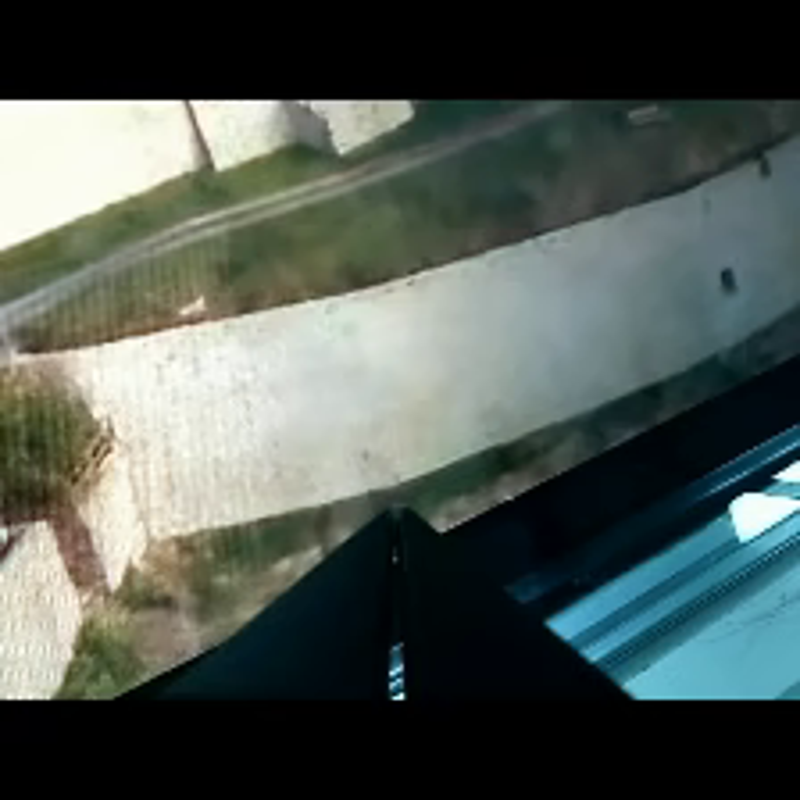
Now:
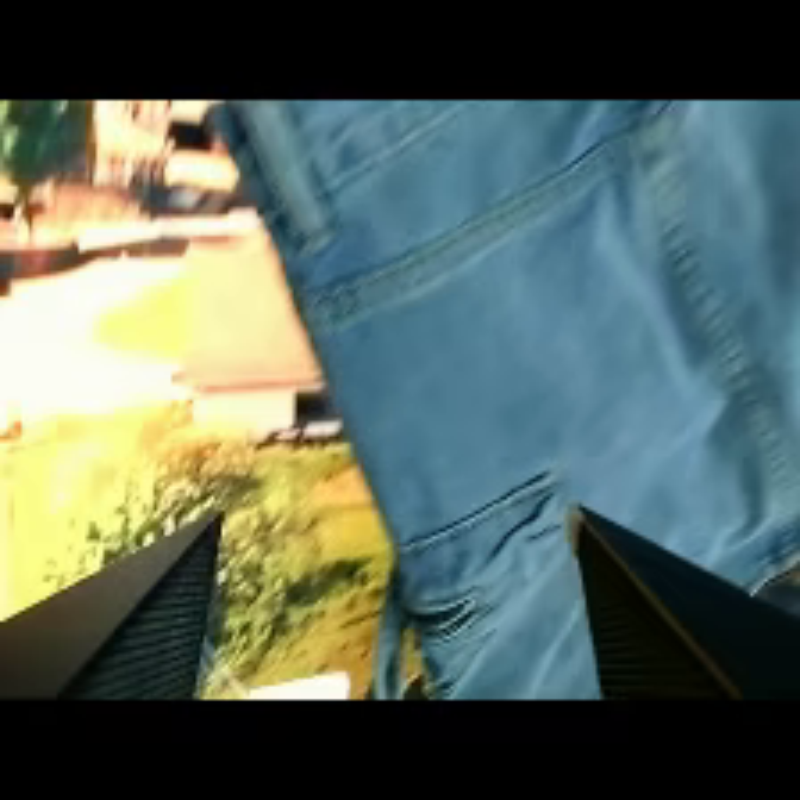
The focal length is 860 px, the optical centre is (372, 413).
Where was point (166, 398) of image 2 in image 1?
out of view
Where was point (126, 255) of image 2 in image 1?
out of view
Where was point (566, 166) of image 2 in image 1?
out of view
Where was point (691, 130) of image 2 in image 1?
out of view
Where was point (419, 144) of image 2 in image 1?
out of view
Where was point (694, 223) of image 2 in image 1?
out of view
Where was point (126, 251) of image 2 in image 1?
out of view
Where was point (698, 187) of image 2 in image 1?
out of view
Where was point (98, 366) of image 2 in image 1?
out of view
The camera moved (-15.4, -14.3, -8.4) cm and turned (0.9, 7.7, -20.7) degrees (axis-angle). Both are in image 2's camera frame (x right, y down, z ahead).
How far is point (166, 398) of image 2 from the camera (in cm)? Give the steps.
Same point in image 1: out of view, so can't triangulate
Estimated depth ≈ 27.9 cm
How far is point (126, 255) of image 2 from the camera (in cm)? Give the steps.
Same point in image 1: out of view, so can't triangulate
Estimated depth ≈ 26.4 cm
